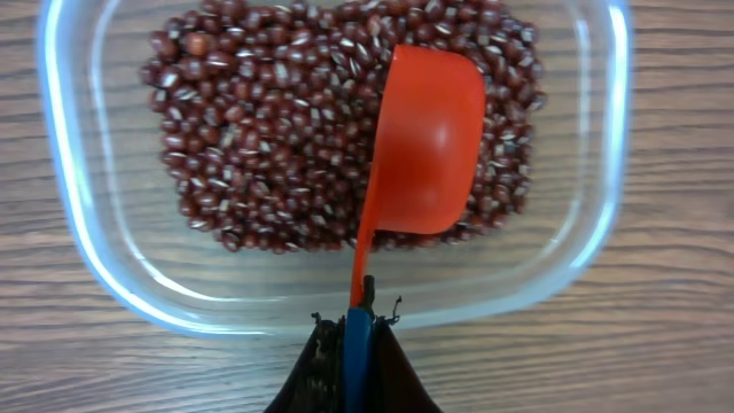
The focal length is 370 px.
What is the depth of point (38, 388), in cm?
17.9
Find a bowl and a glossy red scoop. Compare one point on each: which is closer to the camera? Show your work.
Bowl: pixel (210, 291), depth: about 17.9 cm
Glossy red scoop: pixel (431, 113), depth: about 11.1 cm
Compare the depths: 11.1 < 17.9
Closer to the camera: glossy red scoop
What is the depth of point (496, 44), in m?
0.13
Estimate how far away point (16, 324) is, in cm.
17.3
